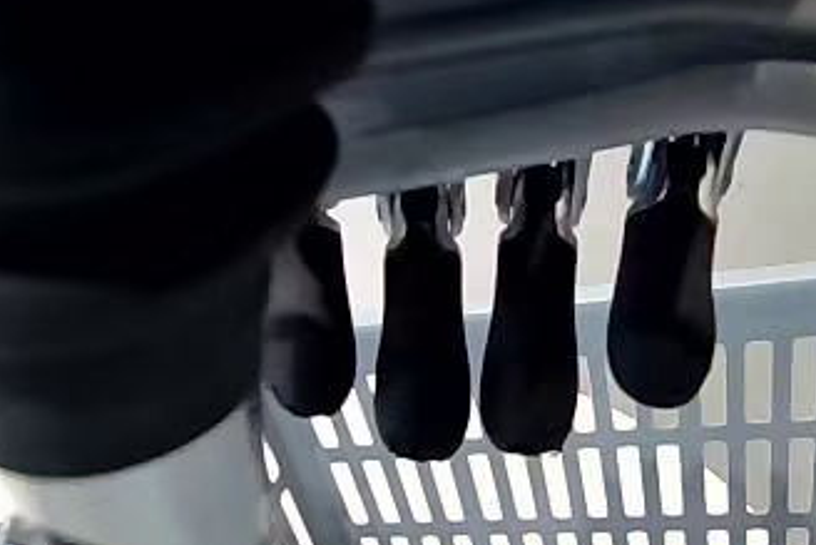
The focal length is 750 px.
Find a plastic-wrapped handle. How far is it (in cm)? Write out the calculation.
Position in the image: (531, 357)
Endpoints: (493, 309), (573, 309)
Span in the image = 573 - 493 = 80 px
Real span ≈ 1.3 cm
Depth = focal length * real span / span in the image = 750 * 1.3 / 80 = 12.2 cm
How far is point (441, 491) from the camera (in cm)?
35.8
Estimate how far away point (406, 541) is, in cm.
36.2
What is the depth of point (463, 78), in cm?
7.1
